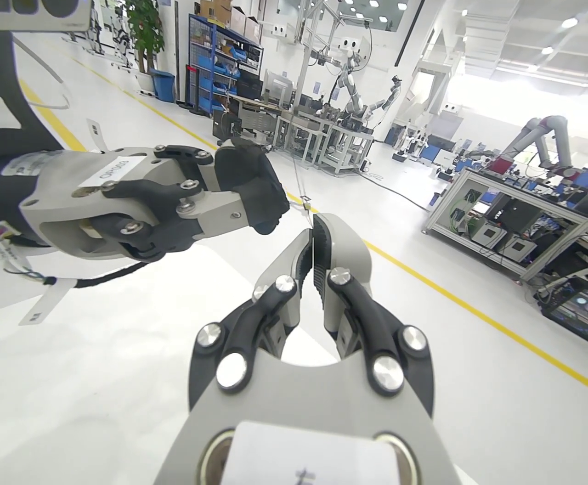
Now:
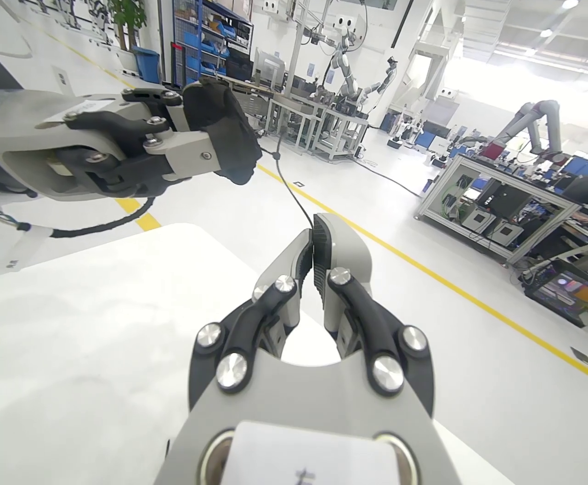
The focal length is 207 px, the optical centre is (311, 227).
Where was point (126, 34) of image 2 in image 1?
[145, 58]
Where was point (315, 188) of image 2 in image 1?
[321, 201]
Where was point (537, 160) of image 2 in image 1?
[547, 174]
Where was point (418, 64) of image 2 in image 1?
[421, 81]
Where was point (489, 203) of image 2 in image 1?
[499, 218]
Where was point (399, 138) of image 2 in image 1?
[404, 151]
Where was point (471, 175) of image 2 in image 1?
[479, 189]
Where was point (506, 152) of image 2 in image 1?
[514, 166]
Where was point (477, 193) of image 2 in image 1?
[486, 207]
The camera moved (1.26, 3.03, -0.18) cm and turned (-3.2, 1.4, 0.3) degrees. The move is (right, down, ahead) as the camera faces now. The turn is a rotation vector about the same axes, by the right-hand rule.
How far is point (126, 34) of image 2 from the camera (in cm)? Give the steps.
Same point in image 1: (145, 58)
Lens distortion: small
Corrected for the turn = (145, 58) rotated by (3.2, -1.4, -0.3) degrees = (127, 35)
Disparity in x = 127 - 126 = 1 px, too small to triangulate
Depth by eye ~ 391.5 cm
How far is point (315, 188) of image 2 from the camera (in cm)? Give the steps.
Same point in image 1: (321, 201)
Lens distortion: small
Corrected for the turn = (321, 201) rotated by (3.2, -1.4, -0.3) degrees = (316, 189)
Disparity in x = 316 - 315 = 1 px, too small to triangulate
Depth by eye ~ 274.5 cm
